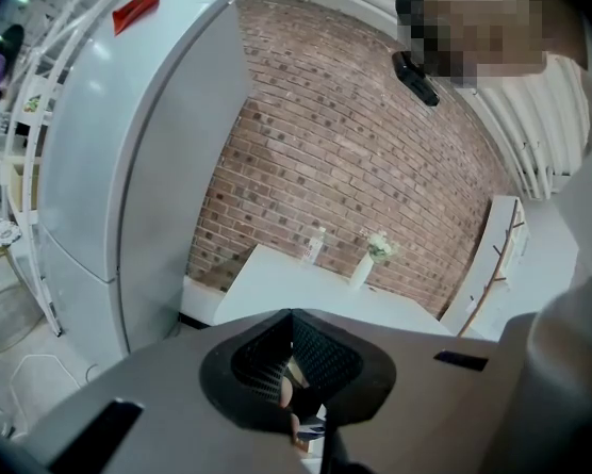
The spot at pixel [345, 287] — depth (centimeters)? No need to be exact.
That's 79 centimeters.
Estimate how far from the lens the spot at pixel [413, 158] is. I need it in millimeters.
It's roughly 820 millimeters from the lens.
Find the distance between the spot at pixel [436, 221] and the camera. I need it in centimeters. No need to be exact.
The spot at pixel [436, 221] sits about 94 centimeters away.
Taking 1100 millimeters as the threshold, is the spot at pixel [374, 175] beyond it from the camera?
No.
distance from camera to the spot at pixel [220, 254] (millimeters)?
Around 844 millimeters.
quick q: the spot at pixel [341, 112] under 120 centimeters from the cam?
Yes.
